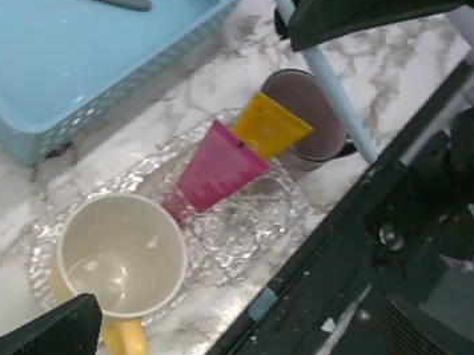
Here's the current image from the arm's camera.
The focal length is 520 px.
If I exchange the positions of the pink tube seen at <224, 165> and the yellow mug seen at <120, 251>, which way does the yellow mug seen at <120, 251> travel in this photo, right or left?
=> right
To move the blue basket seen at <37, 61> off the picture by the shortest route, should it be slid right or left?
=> left
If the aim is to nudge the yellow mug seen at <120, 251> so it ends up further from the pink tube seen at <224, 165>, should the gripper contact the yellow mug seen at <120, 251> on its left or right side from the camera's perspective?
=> right
